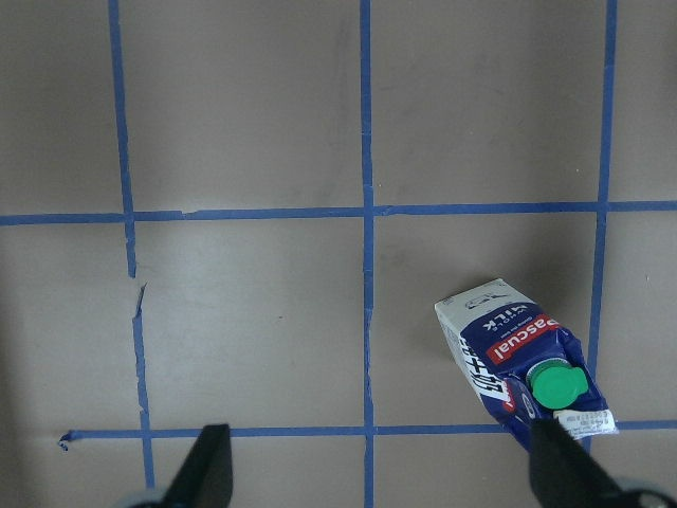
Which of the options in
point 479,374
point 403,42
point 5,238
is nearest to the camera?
point 479,374

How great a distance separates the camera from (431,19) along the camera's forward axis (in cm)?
46.5

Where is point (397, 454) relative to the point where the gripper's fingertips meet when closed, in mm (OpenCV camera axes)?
(47, 164, 378)

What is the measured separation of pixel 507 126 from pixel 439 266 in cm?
15.3

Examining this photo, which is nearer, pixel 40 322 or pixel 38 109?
pixel 38 109

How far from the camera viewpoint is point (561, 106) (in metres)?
0.478

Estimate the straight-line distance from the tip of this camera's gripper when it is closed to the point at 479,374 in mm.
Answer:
250

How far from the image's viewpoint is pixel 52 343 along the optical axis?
52.0cm

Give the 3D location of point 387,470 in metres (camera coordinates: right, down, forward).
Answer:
(0.047, 0.243, 0.541)

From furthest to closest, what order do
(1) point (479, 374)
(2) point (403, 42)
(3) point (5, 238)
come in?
(3) point (5, 238) → (2) point (403, 42) → (1) point (479, 374)

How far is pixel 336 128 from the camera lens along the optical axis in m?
0.482

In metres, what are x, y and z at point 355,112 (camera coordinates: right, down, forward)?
(0.011, -0.135, 0.480)

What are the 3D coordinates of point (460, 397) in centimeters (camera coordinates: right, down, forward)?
(12.5, 15.8, 52.7)

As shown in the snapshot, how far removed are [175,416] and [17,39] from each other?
41.3cm

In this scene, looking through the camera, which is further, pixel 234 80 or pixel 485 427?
pixel 485 427

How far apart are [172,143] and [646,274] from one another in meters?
0.502

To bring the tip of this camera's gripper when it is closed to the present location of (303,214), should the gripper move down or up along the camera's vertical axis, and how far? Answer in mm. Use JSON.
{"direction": "up", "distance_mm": 97}

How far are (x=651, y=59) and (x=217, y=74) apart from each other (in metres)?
0.421

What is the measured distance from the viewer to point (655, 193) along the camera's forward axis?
19.34 inches

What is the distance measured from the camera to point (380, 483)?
543mm

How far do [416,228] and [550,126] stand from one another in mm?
164

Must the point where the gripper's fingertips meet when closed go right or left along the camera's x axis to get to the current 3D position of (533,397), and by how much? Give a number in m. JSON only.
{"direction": "right", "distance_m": 0.116}

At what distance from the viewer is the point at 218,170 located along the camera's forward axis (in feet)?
1.607

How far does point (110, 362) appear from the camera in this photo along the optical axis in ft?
1.716

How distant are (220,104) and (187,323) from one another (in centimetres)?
22.7

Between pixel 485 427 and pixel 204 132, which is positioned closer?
pixel 204 132

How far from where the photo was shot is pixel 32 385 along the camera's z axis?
528 millimetres
